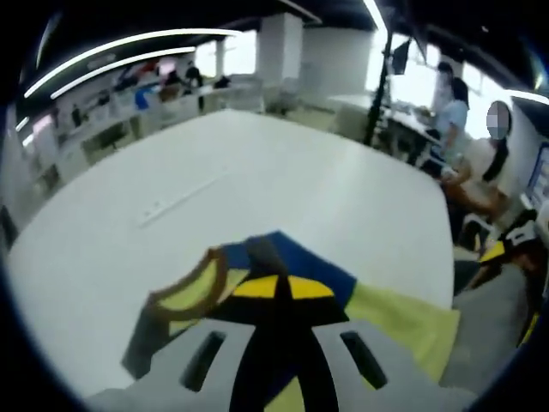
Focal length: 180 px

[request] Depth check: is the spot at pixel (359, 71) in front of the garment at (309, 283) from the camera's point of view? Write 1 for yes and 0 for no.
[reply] 0
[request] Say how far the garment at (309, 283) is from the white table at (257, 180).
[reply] 0.341 meters.
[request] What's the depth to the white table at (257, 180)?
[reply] 0.418 meters.
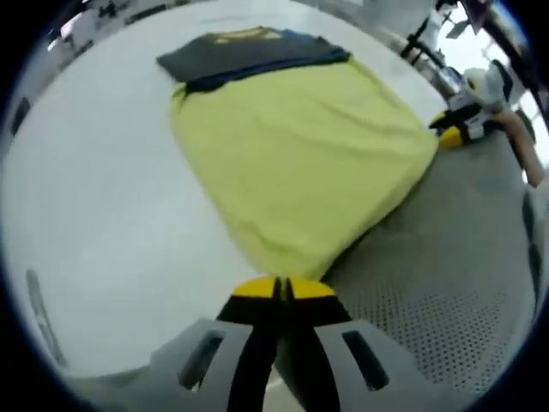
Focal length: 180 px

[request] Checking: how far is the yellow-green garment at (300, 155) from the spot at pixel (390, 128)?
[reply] 0.160 meters.
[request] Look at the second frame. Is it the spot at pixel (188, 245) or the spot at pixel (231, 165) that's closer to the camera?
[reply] The spot at pixel (188, 245).
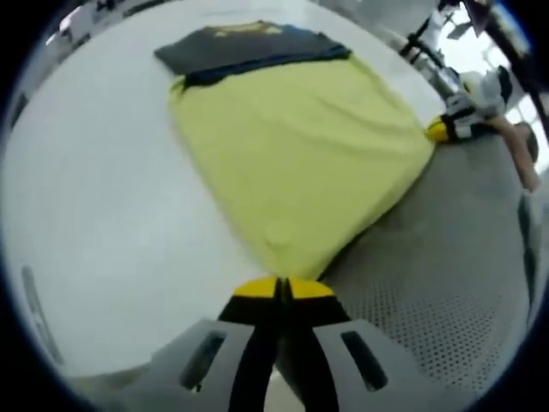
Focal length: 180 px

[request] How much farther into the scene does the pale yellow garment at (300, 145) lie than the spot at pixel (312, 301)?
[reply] 0.079 meters.
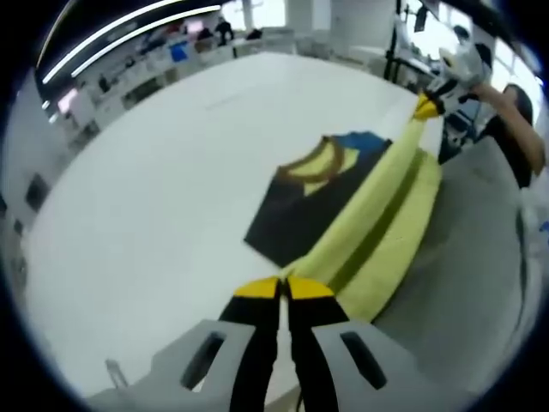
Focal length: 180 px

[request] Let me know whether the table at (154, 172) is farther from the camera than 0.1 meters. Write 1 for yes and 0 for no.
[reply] 1
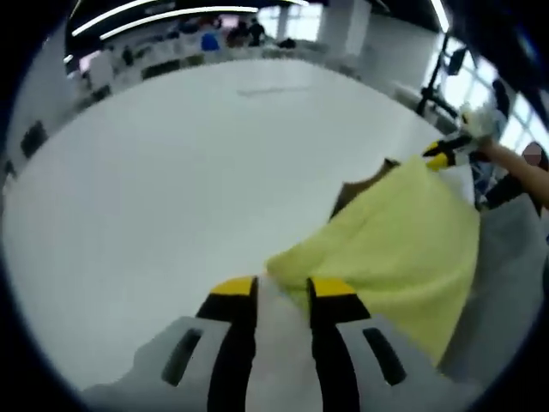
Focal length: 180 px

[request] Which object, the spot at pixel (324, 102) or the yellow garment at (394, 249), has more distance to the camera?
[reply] The spot at pixel (324, 102).
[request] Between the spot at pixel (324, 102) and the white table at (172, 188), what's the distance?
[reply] 0.400 meters.
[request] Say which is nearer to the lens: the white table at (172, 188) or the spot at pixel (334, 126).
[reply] The white table at (172, 188).
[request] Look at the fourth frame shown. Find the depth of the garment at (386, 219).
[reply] 0.212 meters.
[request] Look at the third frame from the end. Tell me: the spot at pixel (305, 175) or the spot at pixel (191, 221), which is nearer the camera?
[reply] The spot at pixel (191, 221).
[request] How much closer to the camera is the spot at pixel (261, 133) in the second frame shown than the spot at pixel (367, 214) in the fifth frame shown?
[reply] 0.026 meters.
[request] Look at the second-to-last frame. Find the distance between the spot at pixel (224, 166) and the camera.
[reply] 0.308 meters.
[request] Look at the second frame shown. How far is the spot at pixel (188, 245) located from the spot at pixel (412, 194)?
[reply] 0.241 meters.
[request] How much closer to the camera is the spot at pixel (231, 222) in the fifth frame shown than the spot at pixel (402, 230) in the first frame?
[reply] 0.156 meters.
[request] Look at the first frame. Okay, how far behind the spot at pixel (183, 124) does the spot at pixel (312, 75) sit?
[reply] 3.026 meters.
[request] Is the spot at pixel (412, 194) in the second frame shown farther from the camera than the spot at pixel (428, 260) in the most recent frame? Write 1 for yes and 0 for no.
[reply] 1
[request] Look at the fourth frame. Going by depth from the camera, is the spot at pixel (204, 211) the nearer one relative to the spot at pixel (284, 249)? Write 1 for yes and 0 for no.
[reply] 0
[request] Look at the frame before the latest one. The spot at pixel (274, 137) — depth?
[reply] 0.346 meters.
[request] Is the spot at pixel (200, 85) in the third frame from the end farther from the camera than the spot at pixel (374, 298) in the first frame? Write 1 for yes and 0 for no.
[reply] 0
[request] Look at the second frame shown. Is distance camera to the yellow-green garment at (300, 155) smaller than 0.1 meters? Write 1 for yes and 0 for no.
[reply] 0
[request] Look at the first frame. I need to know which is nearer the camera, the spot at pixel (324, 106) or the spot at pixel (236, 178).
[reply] The spot at pixel (236, 178).
